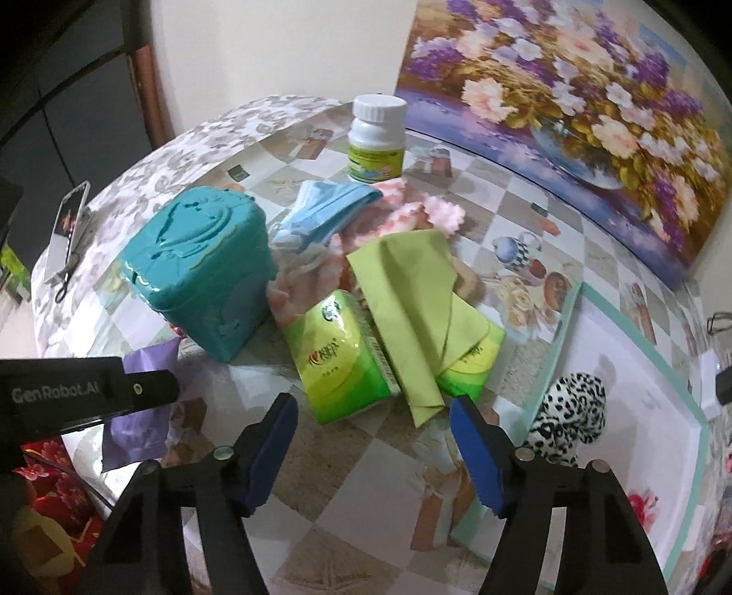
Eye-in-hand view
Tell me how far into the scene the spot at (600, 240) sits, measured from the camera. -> 287 millimeters
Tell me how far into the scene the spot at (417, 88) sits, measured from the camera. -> 333 millimeters
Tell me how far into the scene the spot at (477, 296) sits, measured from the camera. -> 221 millimeters
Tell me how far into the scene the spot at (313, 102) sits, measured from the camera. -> 461 millimeters
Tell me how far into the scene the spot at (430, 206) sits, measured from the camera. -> 270 millimeters
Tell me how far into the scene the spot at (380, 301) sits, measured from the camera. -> 160 millimeters
